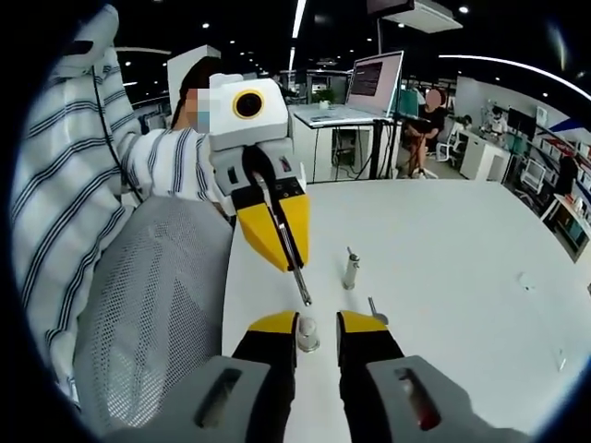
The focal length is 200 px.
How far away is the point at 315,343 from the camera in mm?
200

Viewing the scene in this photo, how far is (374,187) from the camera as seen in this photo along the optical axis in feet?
1.675

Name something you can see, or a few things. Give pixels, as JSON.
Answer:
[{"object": "cotter pin", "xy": [297, 272]}]

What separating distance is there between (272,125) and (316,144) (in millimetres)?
1798

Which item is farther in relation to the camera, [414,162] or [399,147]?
[399,147]

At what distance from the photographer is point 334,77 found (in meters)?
3.813

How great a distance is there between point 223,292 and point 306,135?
1.867 m

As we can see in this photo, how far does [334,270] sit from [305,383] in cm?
17.5

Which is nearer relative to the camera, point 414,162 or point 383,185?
point 383,185

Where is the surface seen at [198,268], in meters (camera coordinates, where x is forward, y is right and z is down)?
(0.279, -0.180, 0.069)

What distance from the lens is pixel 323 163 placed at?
2017mm

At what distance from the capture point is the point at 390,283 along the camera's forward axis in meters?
0.274

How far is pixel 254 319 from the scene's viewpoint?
23.5 centimetres

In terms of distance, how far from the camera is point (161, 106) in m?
2.592

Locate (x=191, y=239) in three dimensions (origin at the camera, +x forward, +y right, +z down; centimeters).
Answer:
(28.8, -19.7, 2.3)

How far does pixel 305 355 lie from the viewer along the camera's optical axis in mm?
197

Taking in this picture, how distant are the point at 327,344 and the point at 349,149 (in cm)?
267.9

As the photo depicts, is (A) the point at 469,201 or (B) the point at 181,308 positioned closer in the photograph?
(B) the point at 181,308
